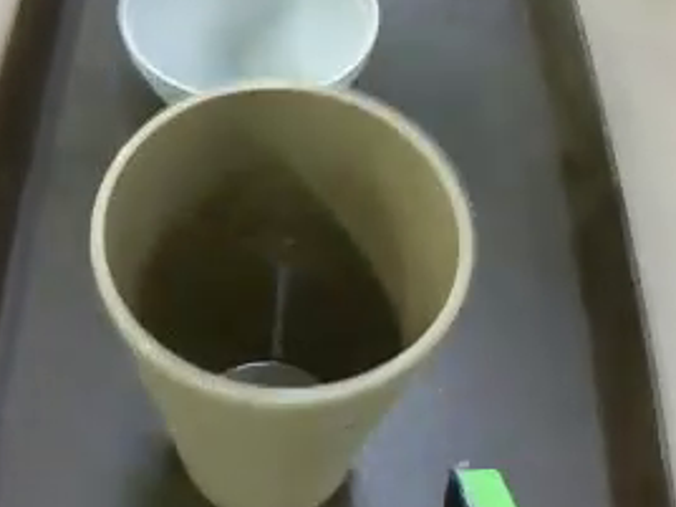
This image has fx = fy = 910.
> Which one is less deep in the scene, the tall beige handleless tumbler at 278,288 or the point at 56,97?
The tall beige handleless tumbler at 278,288
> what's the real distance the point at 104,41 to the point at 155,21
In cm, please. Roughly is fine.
5 cm
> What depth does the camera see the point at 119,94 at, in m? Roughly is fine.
0.43 m
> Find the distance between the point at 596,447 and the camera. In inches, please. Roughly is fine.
14 in
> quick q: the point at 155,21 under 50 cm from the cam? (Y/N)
Y
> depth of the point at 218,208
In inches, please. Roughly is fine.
10 in
